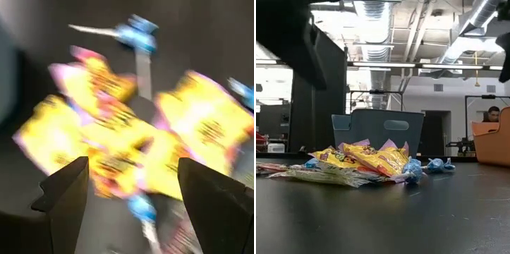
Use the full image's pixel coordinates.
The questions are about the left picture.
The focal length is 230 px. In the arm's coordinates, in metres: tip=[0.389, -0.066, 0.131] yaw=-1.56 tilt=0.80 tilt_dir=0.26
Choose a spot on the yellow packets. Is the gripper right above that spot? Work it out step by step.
Yellow packets: pixel (125, 144)
Going straight down, the gripper lands at: (155, 200)
Offset right in the picture ≈ -0.021 m
Offset up in the picture ≈ 0.047 m
Picture right, in the arm's axes = (cos(yaw), sin(yaw)) = (cos(-1.56), sin(-1.56)) = (0.011, -1.000)
Picture up, in the arm's axes = (-sin(yaw), cos(yaw)) = (1.000, 0.011)
Move = offset right * picture right + offset up * picture up = -0.021 * (0.011, -1.000) + 0.047 * (1.000, 0.011) = (0.047, 0.022) m
New position = tip + move = (0.389, -0.066) + (0.047, 0.022) = (0.436, -0.044) m
Length of the move = sqrt(0.047^2 + 0.022^2) = 0.052 m
Lined up (within 0.02 m)? 0.052 >= 0.02, so no
